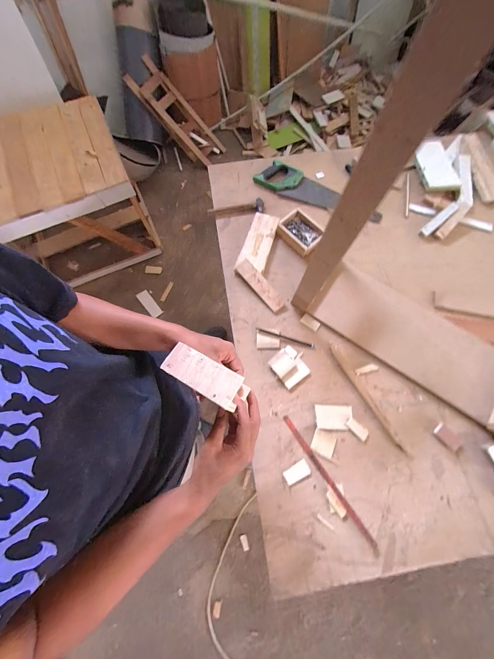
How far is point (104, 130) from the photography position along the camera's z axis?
1.151m

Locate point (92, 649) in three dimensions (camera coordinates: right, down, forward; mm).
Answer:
(-633, 1302, 1061)

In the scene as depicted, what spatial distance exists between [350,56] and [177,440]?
2.558m

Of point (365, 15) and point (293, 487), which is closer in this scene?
point (293, 487)

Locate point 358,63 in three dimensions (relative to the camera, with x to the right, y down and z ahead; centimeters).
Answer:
(82.1, -196.6, 164.4)

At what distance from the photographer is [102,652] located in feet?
3.505

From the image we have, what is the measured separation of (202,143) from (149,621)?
107.27 inches

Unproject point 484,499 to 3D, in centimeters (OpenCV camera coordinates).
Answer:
(53.4, 37.9, 56.9)

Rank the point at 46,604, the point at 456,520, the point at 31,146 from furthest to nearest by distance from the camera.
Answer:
the point at 31,146
the point at 456,520
the point at 46,604

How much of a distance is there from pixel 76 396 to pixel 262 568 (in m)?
1.331

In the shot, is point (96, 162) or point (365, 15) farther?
point (365, 15)

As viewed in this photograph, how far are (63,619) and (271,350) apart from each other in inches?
20.81

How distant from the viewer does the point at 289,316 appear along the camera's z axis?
682 mm

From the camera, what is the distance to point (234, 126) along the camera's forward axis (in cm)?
175.6

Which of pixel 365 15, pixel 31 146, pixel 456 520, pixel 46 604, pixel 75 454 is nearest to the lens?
pixel 75 454

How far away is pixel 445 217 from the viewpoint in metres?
0.724

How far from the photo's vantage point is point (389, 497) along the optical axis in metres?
0.574

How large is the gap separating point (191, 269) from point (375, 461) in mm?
1458

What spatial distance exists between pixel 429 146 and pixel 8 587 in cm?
130.1

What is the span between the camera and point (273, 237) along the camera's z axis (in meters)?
0.725

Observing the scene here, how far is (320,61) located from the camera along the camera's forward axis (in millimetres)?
1554

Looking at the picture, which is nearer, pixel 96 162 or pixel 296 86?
pixel 96 162

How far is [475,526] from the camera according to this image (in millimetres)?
561
